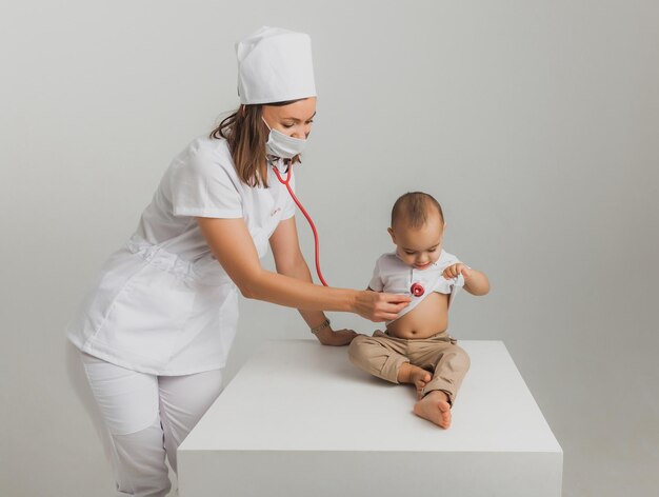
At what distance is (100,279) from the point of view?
202cm

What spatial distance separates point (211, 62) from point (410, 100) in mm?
784

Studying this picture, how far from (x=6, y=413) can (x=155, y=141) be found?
3.82 ft

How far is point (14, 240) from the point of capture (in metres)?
3.70

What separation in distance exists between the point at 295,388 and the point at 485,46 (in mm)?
1909

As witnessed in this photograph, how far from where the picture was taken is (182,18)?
11.6 feet

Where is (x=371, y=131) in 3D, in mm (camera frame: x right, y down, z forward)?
(160, -451, 3521)

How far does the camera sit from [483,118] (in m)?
3.50

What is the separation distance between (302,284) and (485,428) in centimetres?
46

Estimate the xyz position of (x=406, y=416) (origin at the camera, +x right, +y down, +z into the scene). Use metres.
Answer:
(0.15, 0.33, 1.81)

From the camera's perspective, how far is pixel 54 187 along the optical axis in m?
3.70

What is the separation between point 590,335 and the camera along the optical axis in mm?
3553

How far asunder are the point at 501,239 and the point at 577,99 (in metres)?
0.60

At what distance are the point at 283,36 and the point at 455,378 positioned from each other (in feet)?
2.66

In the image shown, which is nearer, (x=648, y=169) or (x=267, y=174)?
(x=267, y=174)

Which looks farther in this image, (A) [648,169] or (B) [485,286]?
(A) [648,169]

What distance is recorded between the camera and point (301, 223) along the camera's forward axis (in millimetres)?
3617

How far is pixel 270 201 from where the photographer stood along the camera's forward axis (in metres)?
2.04

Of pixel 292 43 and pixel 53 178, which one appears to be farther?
pixel 53 178

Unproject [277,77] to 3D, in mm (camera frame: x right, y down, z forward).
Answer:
(-108, -354, 1894)

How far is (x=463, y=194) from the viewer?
355 cm
